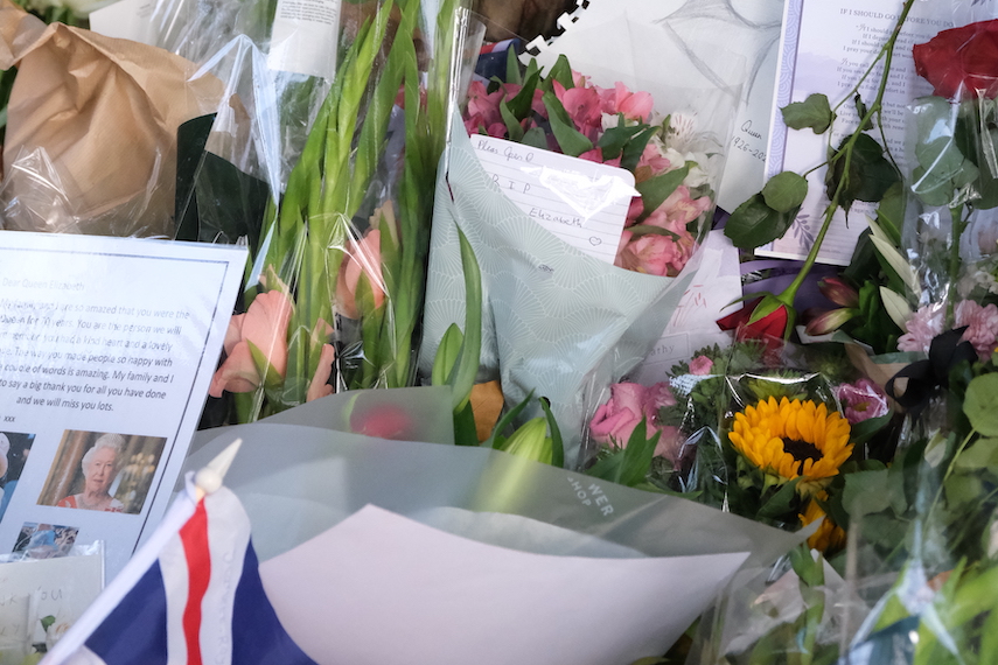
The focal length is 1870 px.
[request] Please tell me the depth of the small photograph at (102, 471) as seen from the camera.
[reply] 1.20 meters
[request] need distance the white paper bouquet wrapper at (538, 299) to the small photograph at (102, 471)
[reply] 0.30 meters
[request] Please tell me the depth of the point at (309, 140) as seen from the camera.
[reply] 1.28 meters
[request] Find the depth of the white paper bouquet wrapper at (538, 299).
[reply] 1.22 meters
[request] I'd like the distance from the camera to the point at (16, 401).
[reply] 1.23 meters
